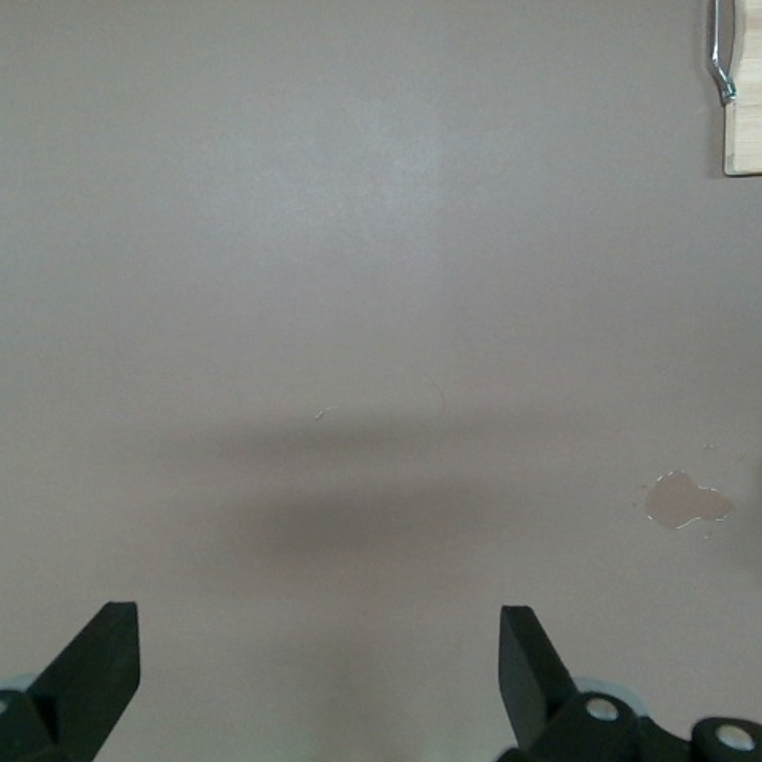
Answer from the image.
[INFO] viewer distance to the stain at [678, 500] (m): 0.60
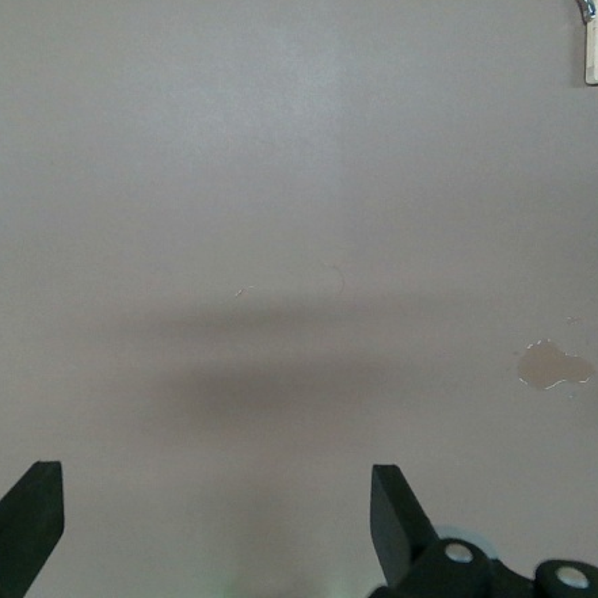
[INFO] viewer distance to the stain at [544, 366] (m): 0.59
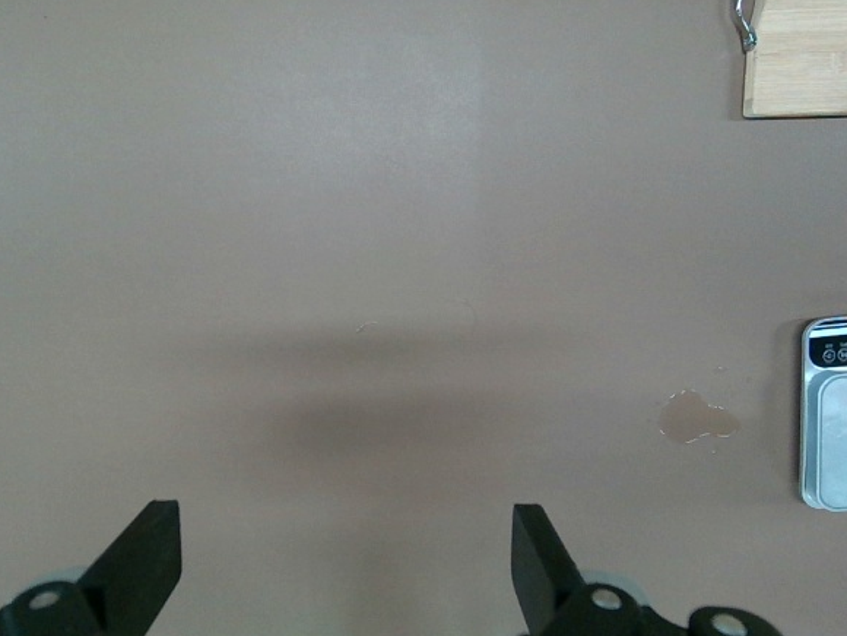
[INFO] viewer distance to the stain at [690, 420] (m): 0.59
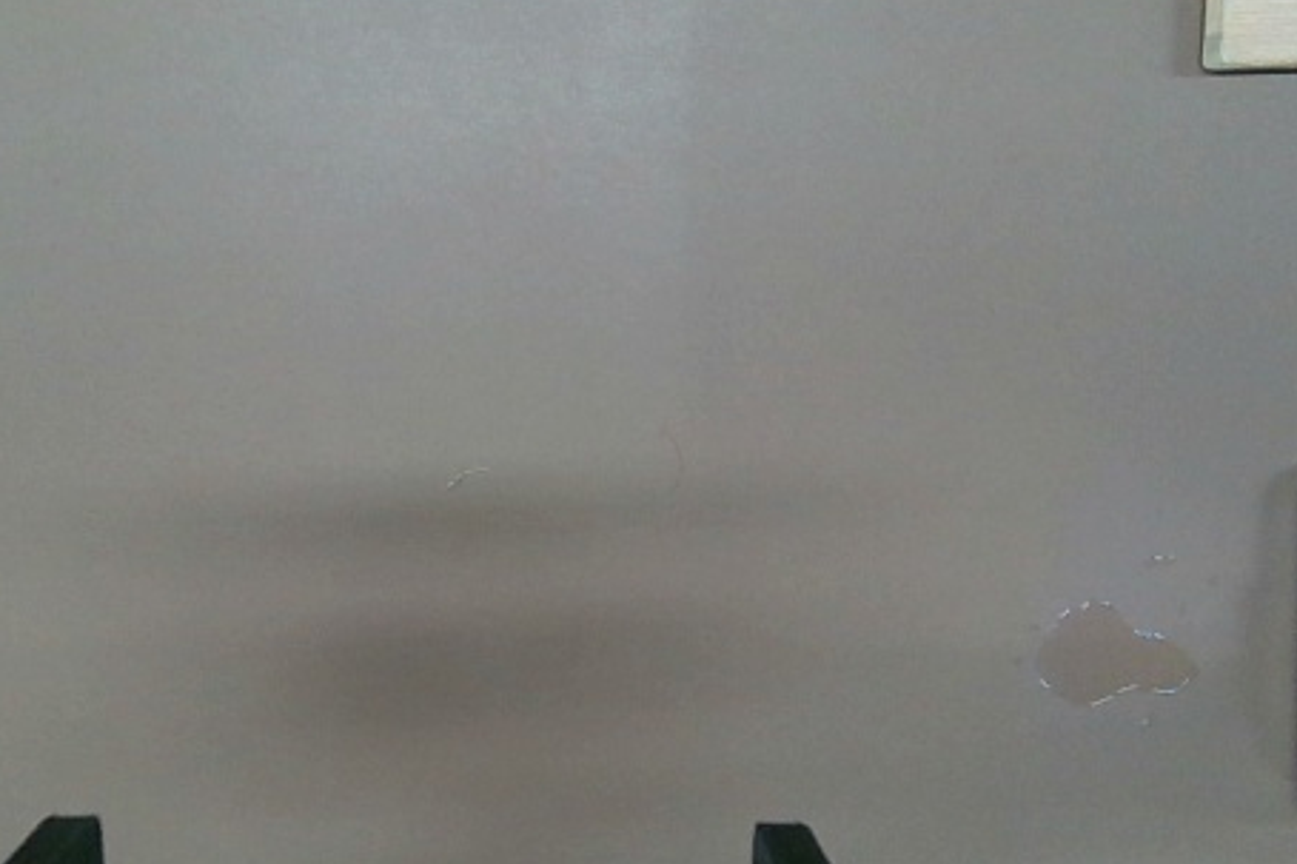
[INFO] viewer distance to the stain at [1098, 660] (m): 0.59
